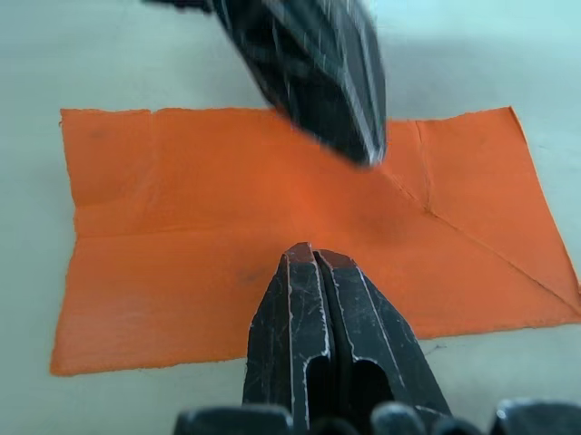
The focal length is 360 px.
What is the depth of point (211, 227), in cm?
11.5
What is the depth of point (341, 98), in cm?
8.5
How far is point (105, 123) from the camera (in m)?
0.135
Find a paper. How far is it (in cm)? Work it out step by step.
Position in the image: (172, 227)
Edges: (76, 241), (560, 237)
Apparent size = sqrt((560 - 76)^2 + (241 - 237)^2) = 484 px
Real size: about 16.0 cm
Distance = focal length * real size / apparent size = 360 * 16.0 / 484 = 11.9 cm
